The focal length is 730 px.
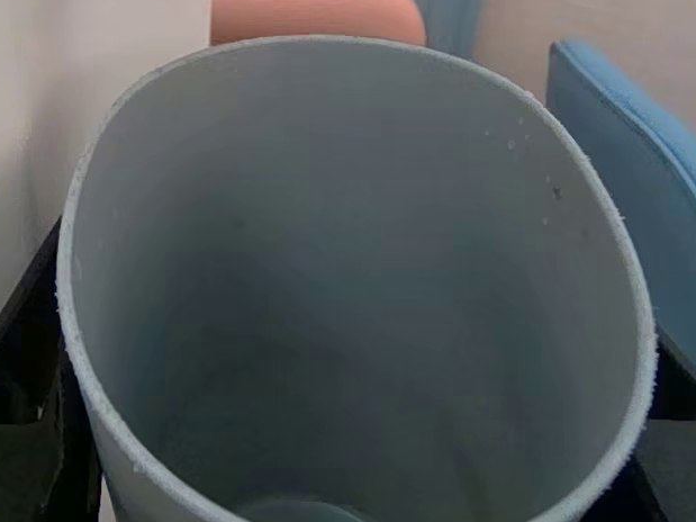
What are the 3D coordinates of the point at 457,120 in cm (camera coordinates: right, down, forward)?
(1.7, -2.3, 12.2)

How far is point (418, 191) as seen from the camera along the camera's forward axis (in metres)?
0.13

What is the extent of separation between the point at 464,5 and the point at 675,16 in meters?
0.36

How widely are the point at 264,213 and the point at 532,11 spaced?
143.3 centimetres

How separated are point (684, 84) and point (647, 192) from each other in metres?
0.75

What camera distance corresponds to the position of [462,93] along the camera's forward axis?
0.12 meters

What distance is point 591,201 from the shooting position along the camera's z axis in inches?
3.99

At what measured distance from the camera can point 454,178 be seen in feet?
0.41

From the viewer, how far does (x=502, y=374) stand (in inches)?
5.05

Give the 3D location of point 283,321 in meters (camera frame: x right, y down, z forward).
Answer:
(-0.014, 0.012, 0.153)

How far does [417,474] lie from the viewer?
15.8 cm

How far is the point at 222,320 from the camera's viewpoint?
14.8cm

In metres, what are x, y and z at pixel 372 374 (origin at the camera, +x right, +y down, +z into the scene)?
(0.005, 0.023, 0.157)

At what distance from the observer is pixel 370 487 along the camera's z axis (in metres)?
0.17

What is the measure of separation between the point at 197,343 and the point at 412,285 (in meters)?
0.04

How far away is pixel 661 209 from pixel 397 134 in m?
0.70

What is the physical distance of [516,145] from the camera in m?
0.12
